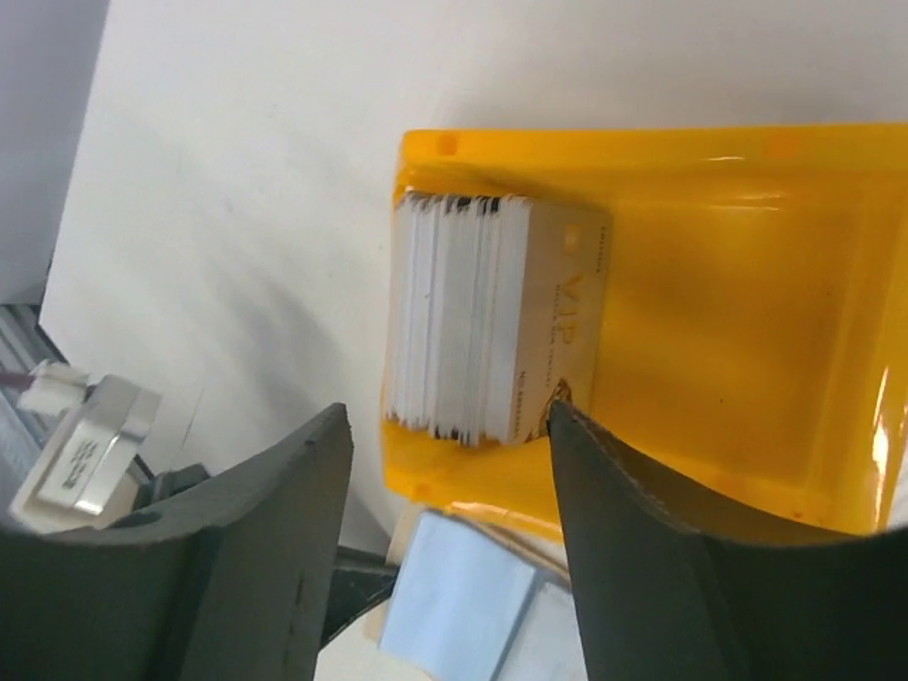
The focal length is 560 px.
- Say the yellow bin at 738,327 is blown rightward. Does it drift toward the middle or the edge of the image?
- the edge
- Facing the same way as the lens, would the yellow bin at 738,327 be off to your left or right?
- right
